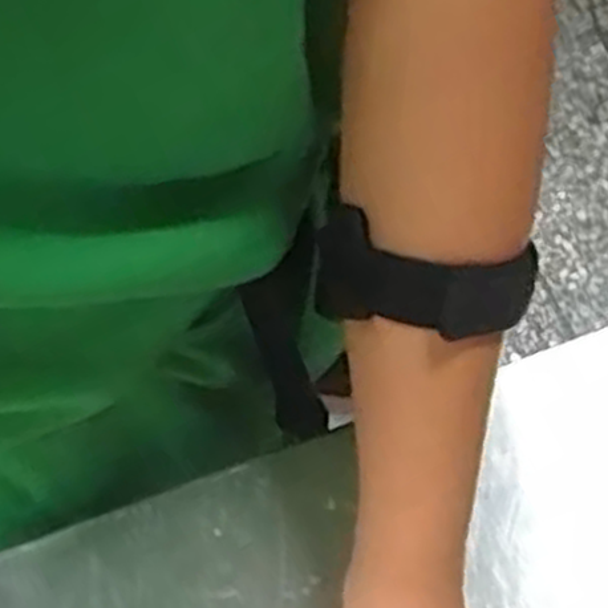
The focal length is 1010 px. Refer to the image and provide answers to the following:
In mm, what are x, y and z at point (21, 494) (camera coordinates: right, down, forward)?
(-122, 84, 443)

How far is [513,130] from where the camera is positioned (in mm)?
289

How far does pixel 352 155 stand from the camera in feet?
1.044

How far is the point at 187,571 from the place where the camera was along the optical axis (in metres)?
0.425

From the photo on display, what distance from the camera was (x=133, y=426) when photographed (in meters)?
0.432

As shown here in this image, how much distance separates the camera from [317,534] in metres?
0.425

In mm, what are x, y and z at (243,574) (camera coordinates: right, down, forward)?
(-26, 115, 421)

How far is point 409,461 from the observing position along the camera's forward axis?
1.050 ft

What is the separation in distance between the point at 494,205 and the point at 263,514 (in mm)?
195

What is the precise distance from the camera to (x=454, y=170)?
28.8 cm

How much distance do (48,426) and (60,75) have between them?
171mm

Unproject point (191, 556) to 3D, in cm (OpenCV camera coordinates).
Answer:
(-4.8, 10.9, 42.7)

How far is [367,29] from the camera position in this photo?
0.978 ft

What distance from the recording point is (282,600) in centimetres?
41.5
